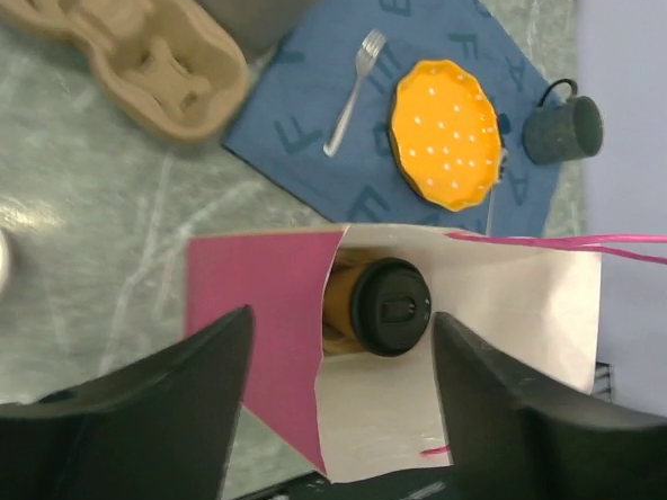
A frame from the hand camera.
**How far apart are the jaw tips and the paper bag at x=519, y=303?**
About 9.5 inches.

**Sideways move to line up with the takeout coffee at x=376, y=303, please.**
Right by 0.8 inches.

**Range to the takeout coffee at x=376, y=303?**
About 14.9 inches.

